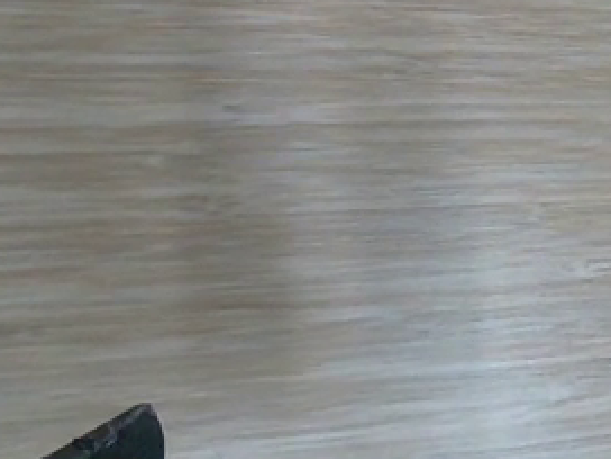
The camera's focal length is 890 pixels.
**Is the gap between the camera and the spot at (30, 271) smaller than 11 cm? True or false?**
false

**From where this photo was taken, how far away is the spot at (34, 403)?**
Depth: 22.2 cm.

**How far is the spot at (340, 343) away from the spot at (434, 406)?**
It comes to 3.2 cm.

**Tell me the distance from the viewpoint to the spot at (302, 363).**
I'd estimate 23.2 cm.

